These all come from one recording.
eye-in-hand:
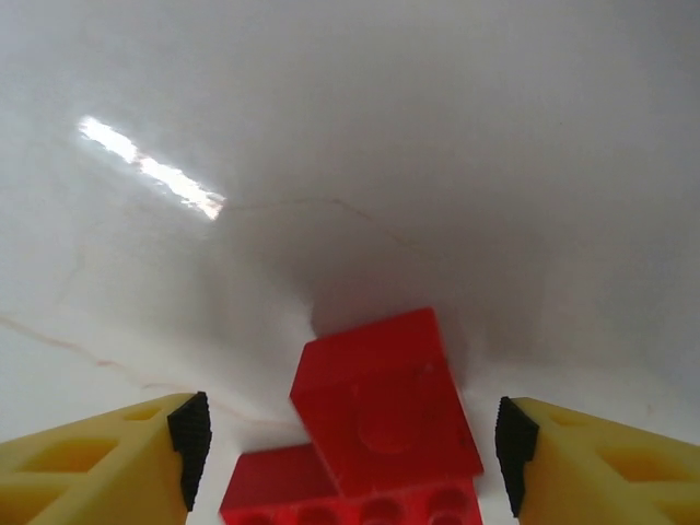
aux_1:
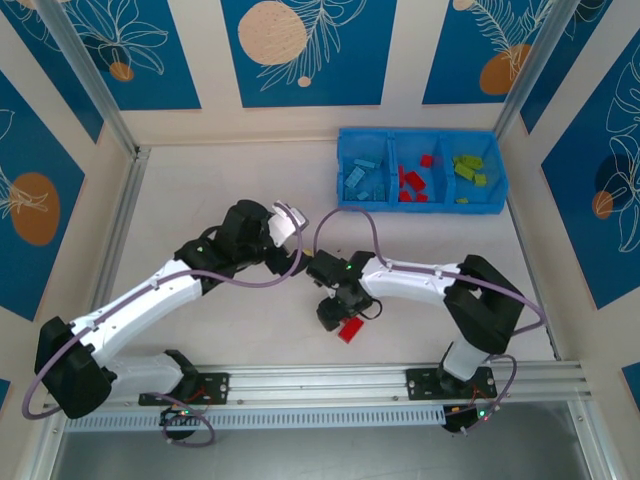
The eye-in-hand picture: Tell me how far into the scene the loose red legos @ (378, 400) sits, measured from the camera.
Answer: 3.3 in.
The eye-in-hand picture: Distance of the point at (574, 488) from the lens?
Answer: 2.5 in.
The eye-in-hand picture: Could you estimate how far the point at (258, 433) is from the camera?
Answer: 4.7 in.
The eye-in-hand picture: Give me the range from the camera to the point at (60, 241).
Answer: 4.0 in.
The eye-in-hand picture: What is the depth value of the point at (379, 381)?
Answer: 3.2 in.
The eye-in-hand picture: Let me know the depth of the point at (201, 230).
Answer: 3.8 in.
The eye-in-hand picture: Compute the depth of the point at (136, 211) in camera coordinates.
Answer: 3.8 in.
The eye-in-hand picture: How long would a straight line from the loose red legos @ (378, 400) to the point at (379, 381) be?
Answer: 0.2 in.
